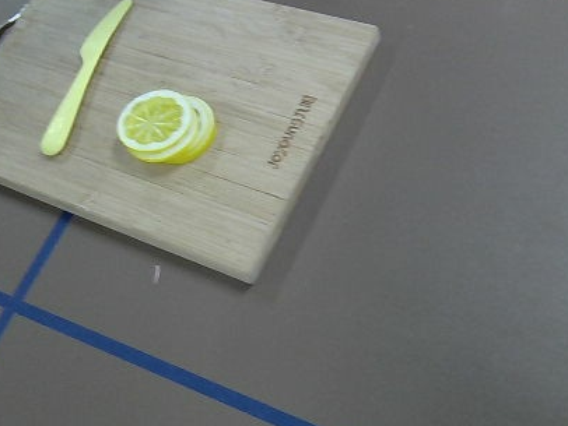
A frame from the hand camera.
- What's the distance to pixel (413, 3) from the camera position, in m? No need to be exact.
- 0.55 m
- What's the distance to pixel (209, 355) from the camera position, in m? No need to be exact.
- 0.43 m
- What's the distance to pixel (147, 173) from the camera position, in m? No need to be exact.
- 0.49 m
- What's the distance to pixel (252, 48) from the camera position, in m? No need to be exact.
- 0.54 m
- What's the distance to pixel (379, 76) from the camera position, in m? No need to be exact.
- 0.52 m
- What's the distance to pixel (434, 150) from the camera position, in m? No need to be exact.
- 0.48 m
